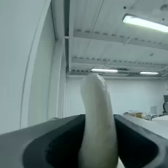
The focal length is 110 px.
true distance point 57,91 to point 107,43 (feet)	7.2
point 57,91 camera range (feet)	7.7
point 156,77 to point 9,52 dist (feet)	23.8
d(point 105,38, point 140,29) (feet)	3.3
depth at point 9,52 (feet)	1.1
estimated depth of point 23,4 (feet)	1.1
distance to point 156,77 minus distance to point 105,38 (feet)	10.2
